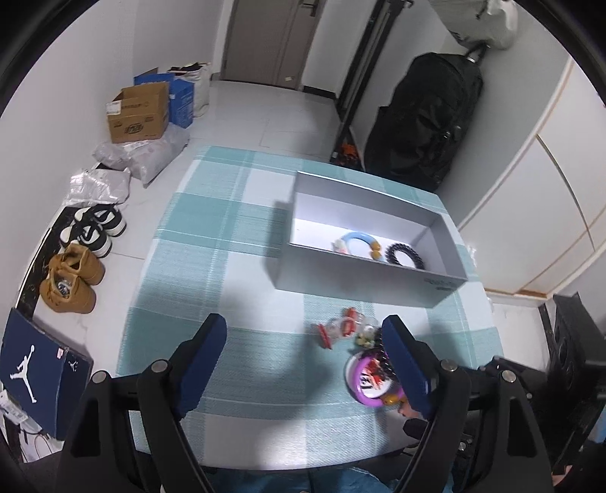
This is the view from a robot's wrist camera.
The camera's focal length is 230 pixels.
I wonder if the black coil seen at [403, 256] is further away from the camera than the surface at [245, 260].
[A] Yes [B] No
[A]
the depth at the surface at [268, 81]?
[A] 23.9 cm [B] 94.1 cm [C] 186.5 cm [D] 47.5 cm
[C]
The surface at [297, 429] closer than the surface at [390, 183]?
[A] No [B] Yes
[B]
